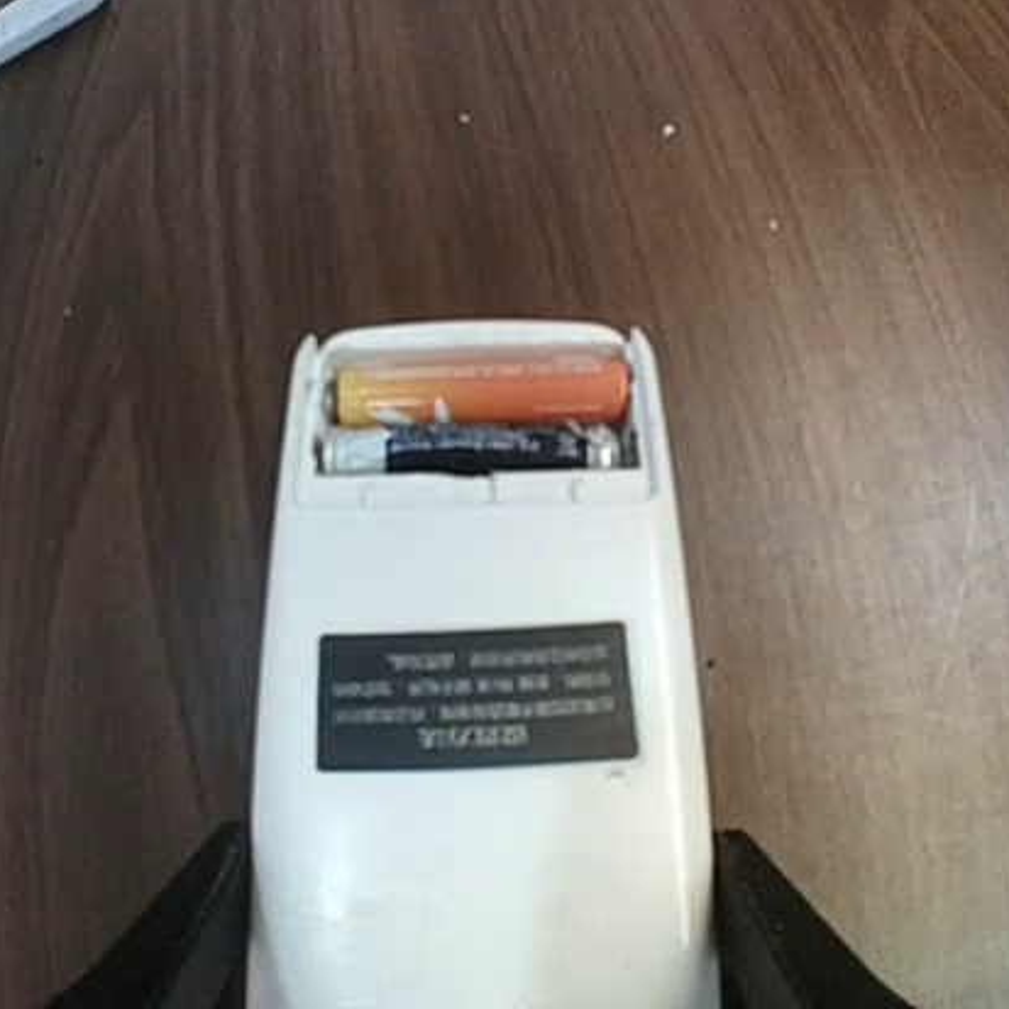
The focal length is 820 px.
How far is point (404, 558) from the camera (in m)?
0.101
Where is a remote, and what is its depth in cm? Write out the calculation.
Location: (480, 594)
Endpoints: (260, 664), (697, 664)
Apparent span = 697 - 260 = 437 px
Physical span ≈ 5.3 cm
Depth = focal length * physical span / apparent span = 820 * 5.3 / 437 = 9.9 cm
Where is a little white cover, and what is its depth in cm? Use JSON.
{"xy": [32, 18], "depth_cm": 20.5}
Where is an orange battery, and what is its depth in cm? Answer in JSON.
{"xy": [480, 382], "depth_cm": 11.9}
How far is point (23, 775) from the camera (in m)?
0.126
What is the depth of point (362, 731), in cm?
8.9
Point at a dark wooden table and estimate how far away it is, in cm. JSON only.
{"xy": [944, 326], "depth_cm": 13.3}
